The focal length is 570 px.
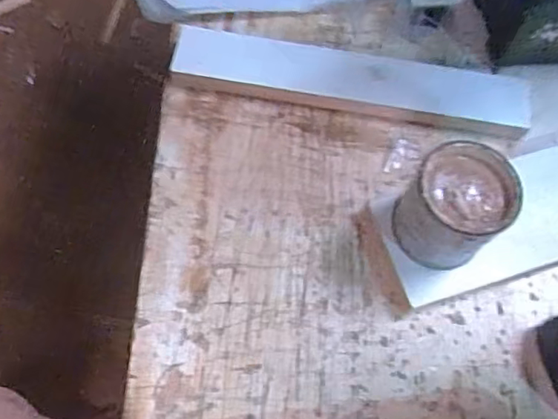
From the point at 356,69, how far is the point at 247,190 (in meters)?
0.137

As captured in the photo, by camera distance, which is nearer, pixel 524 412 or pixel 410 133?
pixel 524 412

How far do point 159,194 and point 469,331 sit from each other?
0.249 meters

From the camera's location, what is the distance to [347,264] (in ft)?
1.368

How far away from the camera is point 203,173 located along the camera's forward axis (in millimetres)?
442

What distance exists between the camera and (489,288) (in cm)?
41.6

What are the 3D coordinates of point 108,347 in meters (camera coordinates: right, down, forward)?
(-0.363, 0.293, 1.209)

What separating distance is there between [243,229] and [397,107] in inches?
6.40

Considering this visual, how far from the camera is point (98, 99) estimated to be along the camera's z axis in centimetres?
148.2

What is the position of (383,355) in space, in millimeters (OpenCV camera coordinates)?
(73, 101, 395)

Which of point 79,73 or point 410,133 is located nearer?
point 410,133

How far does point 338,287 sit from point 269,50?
0.206 m

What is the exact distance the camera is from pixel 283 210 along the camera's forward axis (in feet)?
1.424

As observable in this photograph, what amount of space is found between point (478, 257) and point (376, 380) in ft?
0.373

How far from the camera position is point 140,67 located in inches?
60.13

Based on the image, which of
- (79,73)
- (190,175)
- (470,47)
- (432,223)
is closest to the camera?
(432,223)

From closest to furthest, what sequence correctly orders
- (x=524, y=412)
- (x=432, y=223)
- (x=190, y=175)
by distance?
(x=432, y=223)
(x=524, y=412)
(x=190, y=175)

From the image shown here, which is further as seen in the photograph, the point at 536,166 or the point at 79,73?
the point at 79,73

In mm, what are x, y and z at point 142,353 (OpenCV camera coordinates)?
(-93, 99, 387)

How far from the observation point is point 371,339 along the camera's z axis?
1.309 feet

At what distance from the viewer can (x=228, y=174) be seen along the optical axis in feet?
1.445

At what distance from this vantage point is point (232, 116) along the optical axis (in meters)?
0.461

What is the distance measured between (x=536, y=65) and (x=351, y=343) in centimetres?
29.1
